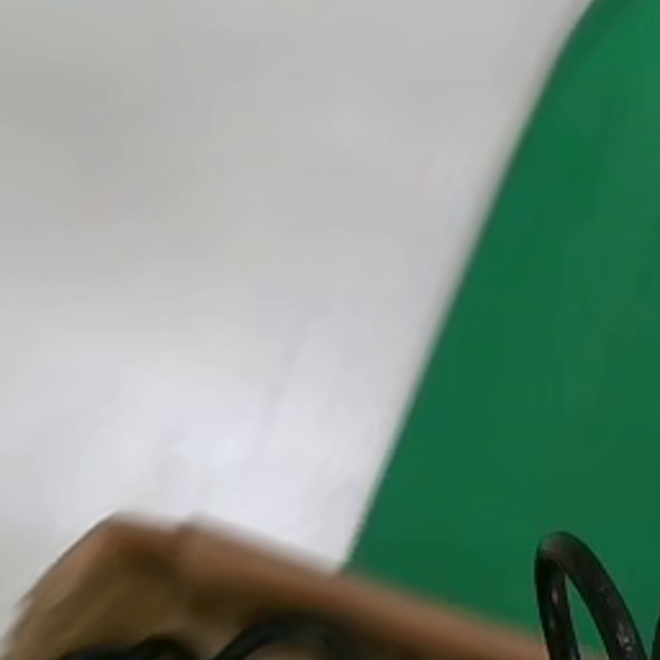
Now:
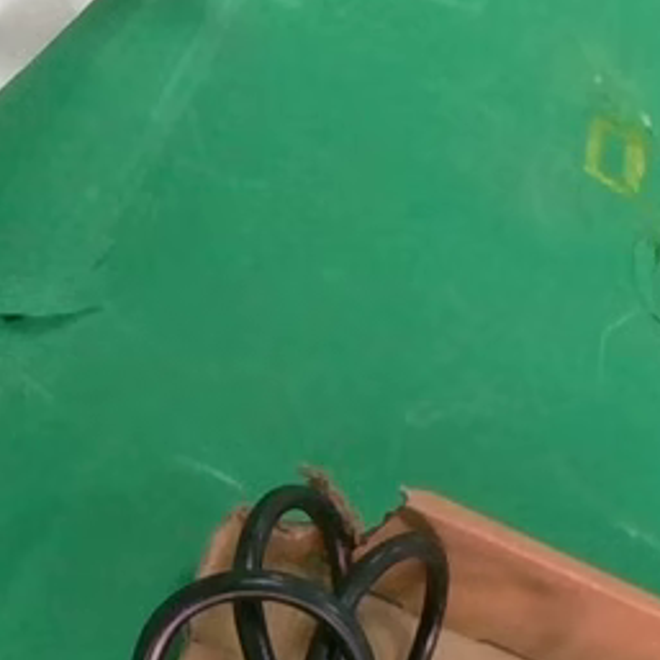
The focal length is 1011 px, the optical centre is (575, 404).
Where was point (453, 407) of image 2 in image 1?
out of view
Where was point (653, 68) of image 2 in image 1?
out of view
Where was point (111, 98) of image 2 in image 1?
out of view
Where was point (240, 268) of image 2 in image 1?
out of view
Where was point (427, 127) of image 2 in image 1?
out of view
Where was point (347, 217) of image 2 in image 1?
out of view
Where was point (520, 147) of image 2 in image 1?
out of view
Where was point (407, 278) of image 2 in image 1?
out of view
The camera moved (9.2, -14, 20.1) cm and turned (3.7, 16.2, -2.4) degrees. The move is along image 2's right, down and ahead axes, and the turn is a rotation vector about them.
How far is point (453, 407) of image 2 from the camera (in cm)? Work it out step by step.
Same point in image 1: out of view, so can't triangulate
Depth ≈ 35.6 cm
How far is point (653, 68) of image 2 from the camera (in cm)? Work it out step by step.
Same point in image 1: out of view, so can't triangulate
Depth ≈ 49.7 cm
